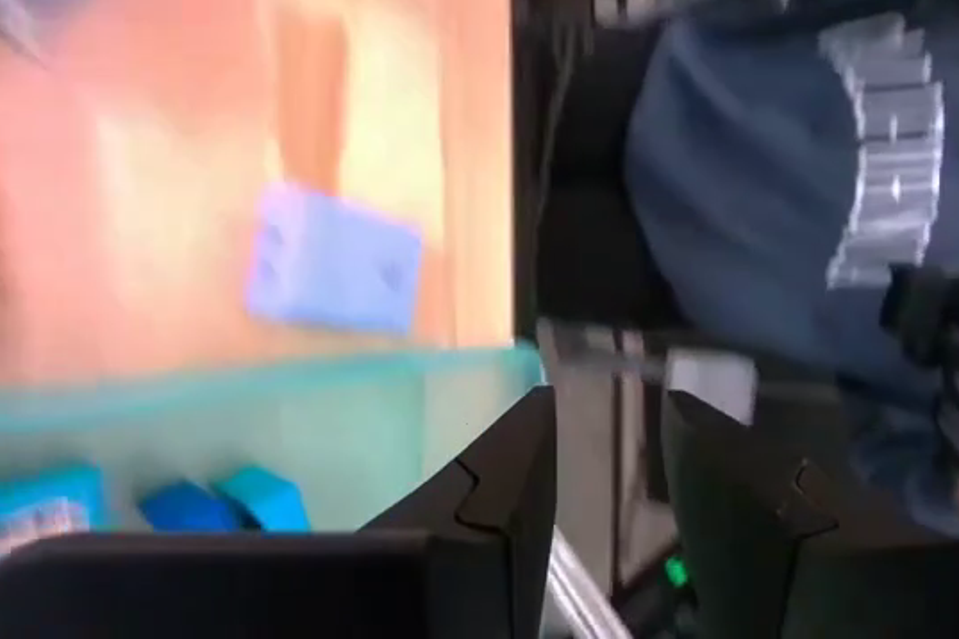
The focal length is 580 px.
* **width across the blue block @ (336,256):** 47 mm
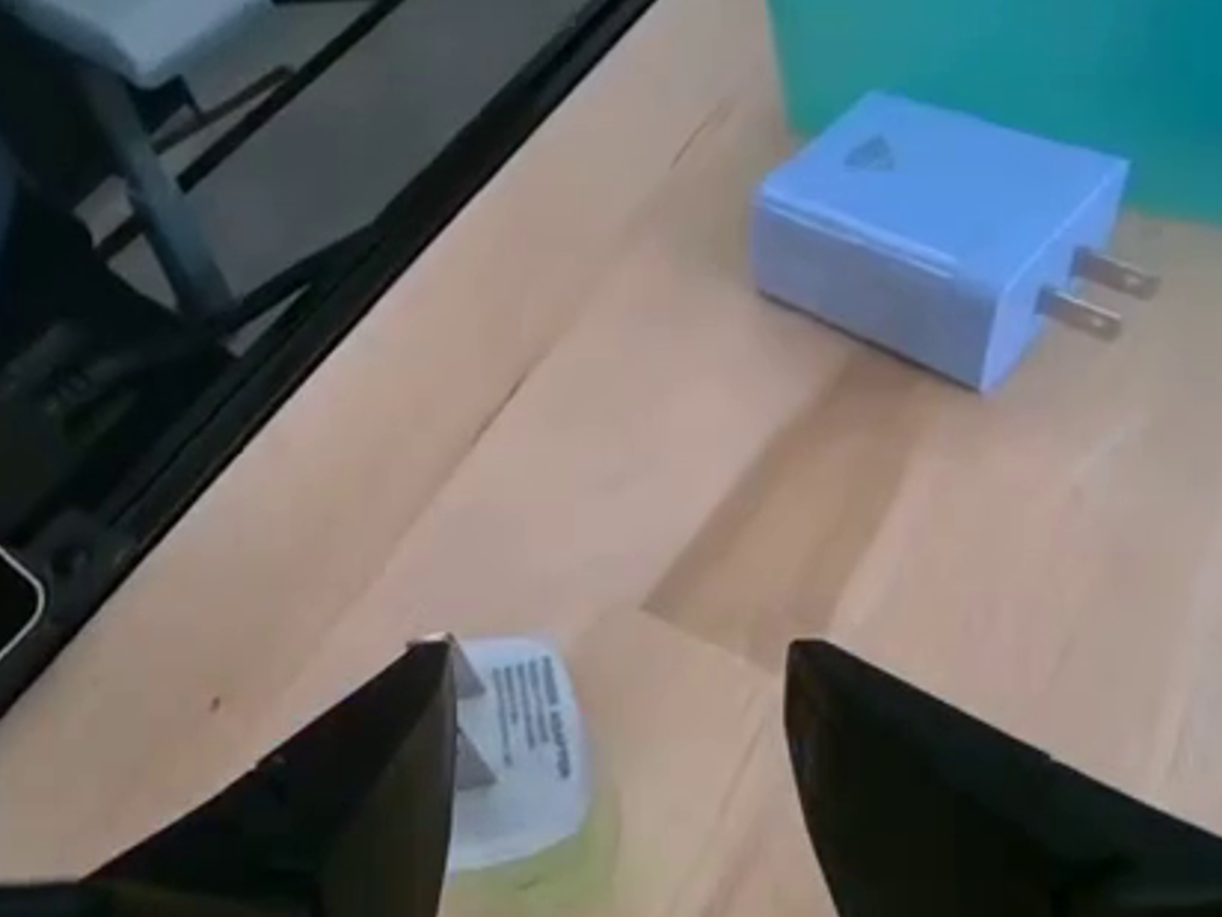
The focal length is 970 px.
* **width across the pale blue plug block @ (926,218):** 61 mm
